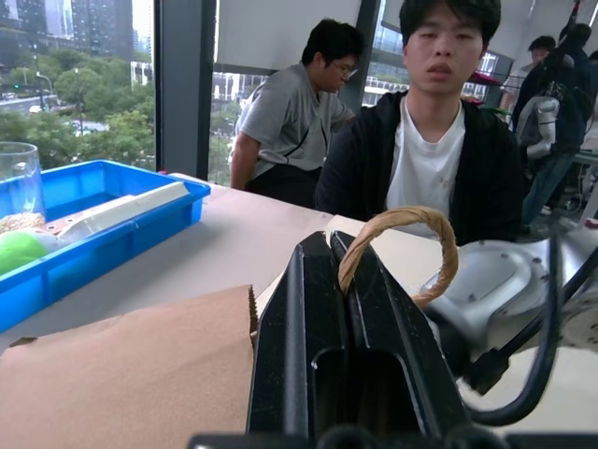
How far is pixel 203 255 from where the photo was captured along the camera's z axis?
509mm

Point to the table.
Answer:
(248, 245)

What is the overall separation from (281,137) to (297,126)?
0.056 meters

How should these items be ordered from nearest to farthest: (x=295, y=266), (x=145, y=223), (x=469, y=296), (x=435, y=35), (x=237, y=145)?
(x=295, y=266), (x=469, y=296), (x=145, y=223), (x=435, y=35), (x=237, y=145)

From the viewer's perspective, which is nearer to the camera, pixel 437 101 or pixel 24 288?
pixel 24 288

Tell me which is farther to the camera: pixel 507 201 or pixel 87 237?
pixel 507 201

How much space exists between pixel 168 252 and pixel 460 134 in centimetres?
69.1

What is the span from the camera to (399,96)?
876 millimetres

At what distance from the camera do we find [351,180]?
859mm

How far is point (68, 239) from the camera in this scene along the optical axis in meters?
0.392

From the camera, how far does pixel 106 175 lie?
65.4cm

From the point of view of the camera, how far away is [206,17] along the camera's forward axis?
1.030m

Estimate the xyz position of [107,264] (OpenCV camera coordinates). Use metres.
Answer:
(-0.223, 0.045, 0.436)

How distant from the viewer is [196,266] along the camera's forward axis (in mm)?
481

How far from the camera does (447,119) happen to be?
84.1 cm

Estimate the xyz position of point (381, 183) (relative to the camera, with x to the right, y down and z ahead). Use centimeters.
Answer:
(19.9, -10.0, 86.3)

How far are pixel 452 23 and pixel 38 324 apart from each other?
0.824 meters

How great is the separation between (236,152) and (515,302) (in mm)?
920
